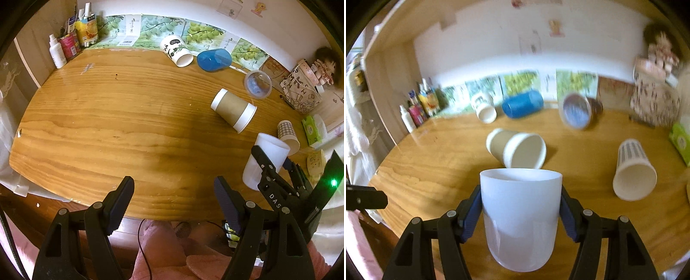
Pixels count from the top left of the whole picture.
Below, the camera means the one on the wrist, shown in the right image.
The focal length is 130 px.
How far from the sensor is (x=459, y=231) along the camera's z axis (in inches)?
2.50

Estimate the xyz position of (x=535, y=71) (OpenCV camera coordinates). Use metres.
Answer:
(0.054, -0.286, 0.406)

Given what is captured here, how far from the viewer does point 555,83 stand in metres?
0.421

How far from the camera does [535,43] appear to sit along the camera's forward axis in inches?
13.12

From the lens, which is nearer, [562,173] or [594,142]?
[562,173]

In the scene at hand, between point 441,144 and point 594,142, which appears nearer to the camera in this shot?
point 594,142

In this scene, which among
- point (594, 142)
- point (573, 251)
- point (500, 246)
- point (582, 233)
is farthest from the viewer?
point (594, 142)

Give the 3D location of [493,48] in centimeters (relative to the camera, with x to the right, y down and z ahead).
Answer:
(-9.6, -37.1, 36.6)

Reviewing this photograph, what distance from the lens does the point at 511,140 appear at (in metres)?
0.181

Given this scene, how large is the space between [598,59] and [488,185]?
0.505m

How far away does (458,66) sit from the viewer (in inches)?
16.72

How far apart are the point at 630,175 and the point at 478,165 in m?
0.259

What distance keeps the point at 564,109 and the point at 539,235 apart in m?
0.296

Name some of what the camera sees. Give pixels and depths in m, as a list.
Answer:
- plain white plastic cup (521, 217): 0.075 m

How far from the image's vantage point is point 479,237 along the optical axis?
0.486 feet

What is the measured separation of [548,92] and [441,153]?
0.411 metres

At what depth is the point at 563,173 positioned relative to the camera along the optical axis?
0.210m

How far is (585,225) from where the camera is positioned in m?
0.066
